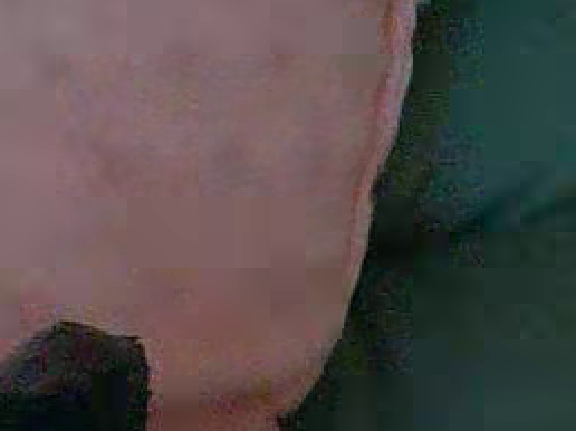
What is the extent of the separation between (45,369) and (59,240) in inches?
3.16

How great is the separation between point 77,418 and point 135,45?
140 mm

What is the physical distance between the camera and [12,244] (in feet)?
0.524

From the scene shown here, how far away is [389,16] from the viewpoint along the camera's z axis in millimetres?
235

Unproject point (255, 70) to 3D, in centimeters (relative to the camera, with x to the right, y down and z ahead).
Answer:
(-0.7, -3.2, 20.8)

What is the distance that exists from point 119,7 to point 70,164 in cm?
5.2

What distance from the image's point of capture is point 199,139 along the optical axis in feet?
0.622

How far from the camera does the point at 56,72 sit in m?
0.193

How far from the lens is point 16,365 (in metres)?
0.088

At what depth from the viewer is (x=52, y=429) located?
7.3 cm

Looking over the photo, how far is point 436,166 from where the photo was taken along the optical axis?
0.225 metres

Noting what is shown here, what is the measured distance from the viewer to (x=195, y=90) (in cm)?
19.9

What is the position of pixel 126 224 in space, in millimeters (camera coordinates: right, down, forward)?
(-30, 2, 169)

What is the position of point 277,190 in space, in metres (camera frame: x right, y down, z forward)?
(-0.002, -0.005, 0.190)

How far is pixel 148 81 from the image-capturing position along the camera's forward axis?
7.76 inches
